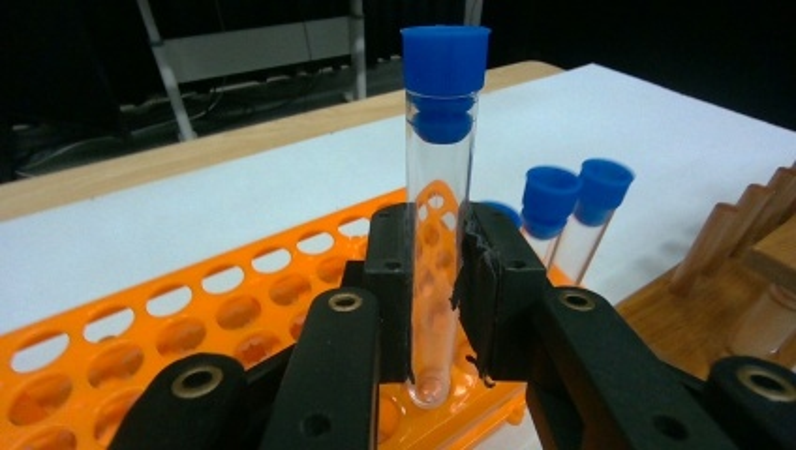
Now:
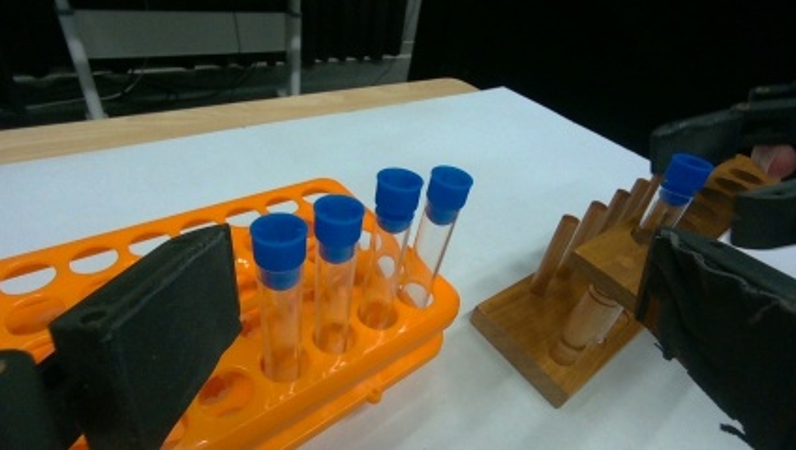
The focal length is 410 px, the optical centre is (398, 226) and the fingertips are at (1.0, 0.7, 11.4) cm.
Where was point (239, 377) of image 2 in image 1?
[385, 402]
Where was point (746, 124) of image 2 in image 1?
out of view
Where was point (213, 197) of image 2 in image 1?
[317, 208]
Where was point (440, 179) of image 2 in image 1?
[593, 175]
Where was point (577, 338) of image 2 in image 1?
[751, 349]
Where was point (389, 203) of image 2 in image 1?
[541, 206]
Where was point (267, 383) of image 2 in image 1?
[412, 408]
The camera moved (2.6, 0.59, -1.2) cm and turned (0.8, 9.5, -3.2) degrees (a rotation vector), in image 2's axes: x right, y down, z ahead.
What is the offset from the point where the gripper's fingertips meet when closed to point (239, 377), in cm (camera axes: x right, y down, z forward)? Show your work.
In image 1: (385, 402)
Lens distortion: small
With the camera's turn undone = (385, 402) rotated by (-0.8, -9.5, 3.2) degrees = (305, 410)
Parallax in x = 305 − 239 = 66 px
Pixels from centre = 305 − 398 = -93 px
Depth = (focal length × move right − pixels from centre × move ahead) ÷ parallax = (410 × 2.6 − (-93) × (-1.2)) ÷ 66 = (1066 − 111.6) ÷ 66 = 954.4 ÷ 66 = 14.5 cm
Right of the camera = (x − centre x) × depth ÷ focal length = (239 − 398) × 14.5 ÷ 410 = -5.6 cm
Down from the camera = (y − centre y) × depth ÷ focal length = (377 − 226) × 14.5 ÷ 410 = 5.3 cm
From the fingertips = (right, down, depth) − fingertips = (-5.6, 5.3, 14.5) − (1.0, 0.7, 11.4) = (-6.6, 4.6, 3.1) cm
If I closed now, would that point be between the fingertips? no
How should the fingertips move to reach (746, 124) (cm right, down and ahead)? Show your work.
In image 1: out of view, so can't triangulate
Depth ≈ 20.0 cm
Right of the camera ≈ 17.2 cm
Down from the camera ≈ -5.0 cm
From the fingertips = (right, down, depth) − fingertips = (17.2, -5.0, 20.0) − (1.0, 0.7, 11.4) = (16.2, -5.7, 8.6) cm
If I closed now, would that point be between the fingertips? no
